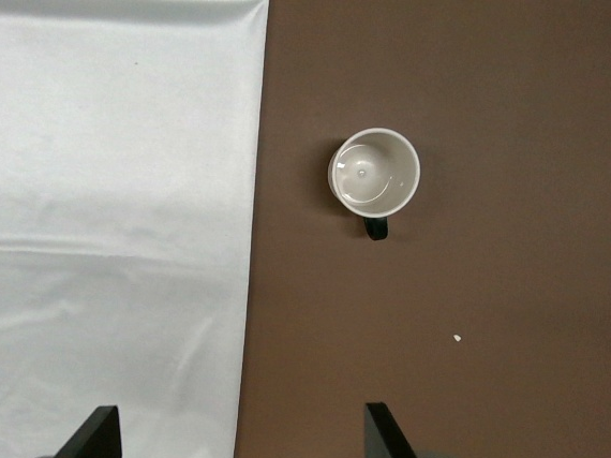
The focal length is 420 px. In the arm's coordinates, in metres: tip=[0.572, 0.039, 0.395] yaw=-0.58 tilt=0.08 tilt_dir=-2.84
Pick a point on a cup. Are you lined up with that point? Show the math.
Cup: at (373, 177)
Spot straight below the gripper: (275, 250)
Offset right in the image ≈ 0.126 m
Offset up in the image ≈ 0.094 m
Image right, in the arm's axes = (cos(yaw), sin(yaw)) = (cos(-0.58), sin(-0.58)) = (0.836, -0.548)
Image up, in the arm's axes = (-sin(yaw), cos(yaw)) = (0.548, 0.836)
Move = offset right × image right + offset up × image up = 0.126 × (0.836, -0.548) + 0.094 × (0.548, 0.836) = (0.157, 0.010) m
New position = tip + move = (0.572, 0.039) + (0.157, 0.010) = (0.729, 0.049) m
Distance to move = √(0.157² + 0.010²) = 0.157 m
Lined up (within 0.02 m)? 0.157 ≥ 0.02, so no
